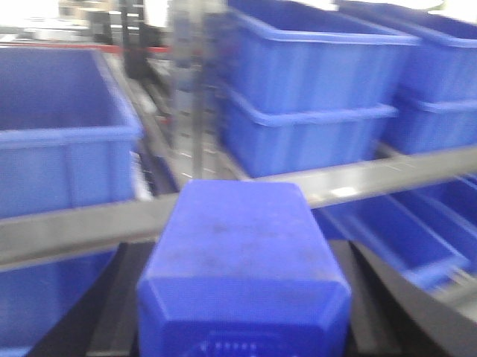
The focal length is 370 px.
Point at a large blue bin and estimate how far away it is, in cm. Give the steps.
Position in the image: (242, 279)
Opposite edges: (145, 268), (339, 268)
Span in pixels = 339 - 145 = 194 px
Actual span: about 4.1 cm
Depth = focal length * actual span / span in pixels = 370 * 4.1 / 194 = 7.8 cm
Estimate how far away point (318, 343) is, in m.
0.067
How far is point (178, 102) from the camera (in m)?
0.773
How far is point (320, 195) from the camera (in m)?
0.895
